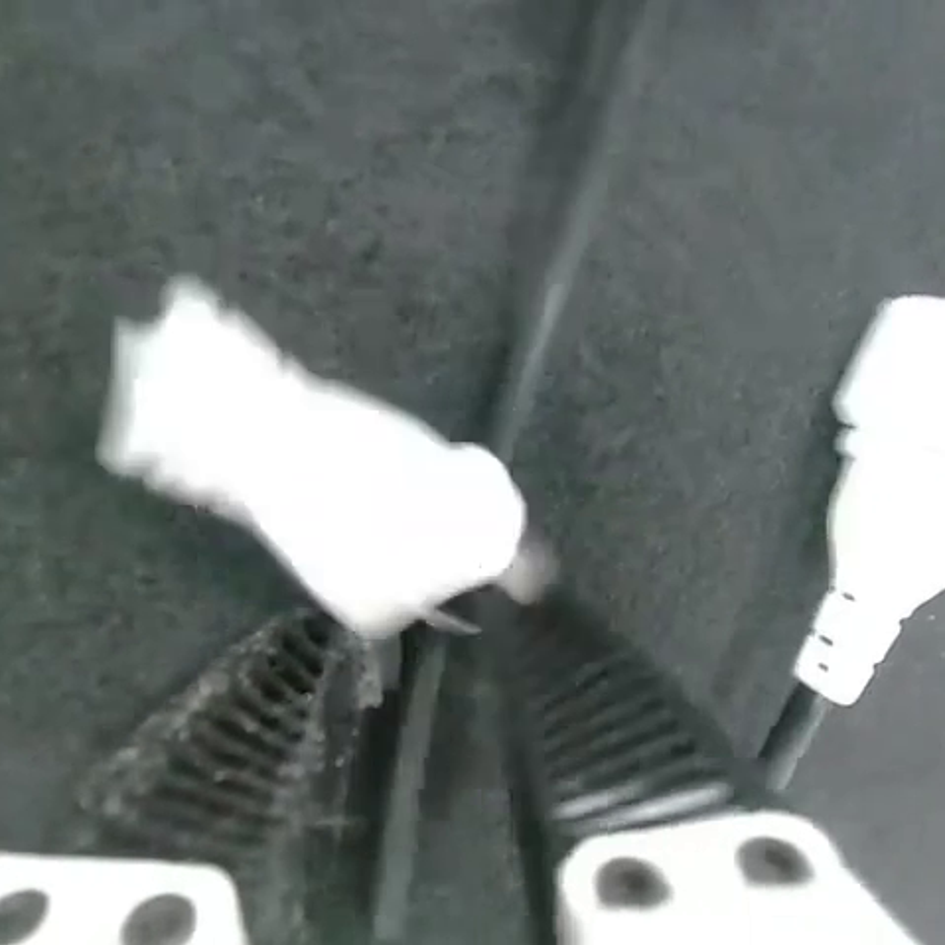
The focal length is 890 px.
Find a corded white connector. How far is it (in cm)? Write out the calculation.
Position in the image: (229, 438)
Edges: (115, 362), (490, 581)
Span in the image = √((490 - 115)² + (581 - 362)²) = 434 px
Physical span ≈ 5.1 cm
Depth = focal length · physical span / span in the image = 890 · 5.1 / 434 = 10.5 cm
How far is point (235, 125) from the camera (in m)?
0.09
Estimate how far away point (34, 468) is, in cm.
9.1
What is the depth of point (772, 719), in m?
0.15
